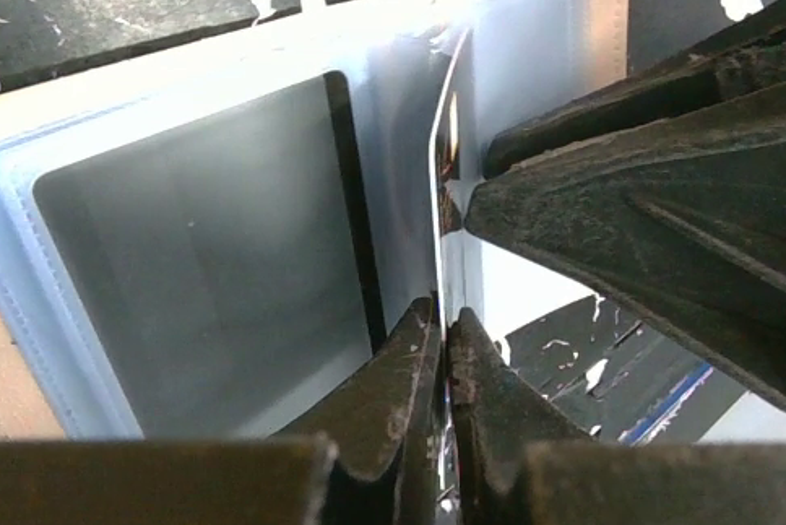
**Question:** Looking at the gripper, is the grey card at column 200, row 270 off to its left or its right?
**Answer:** left

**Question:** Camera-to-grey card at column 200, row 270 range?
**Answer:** around 0.133 m

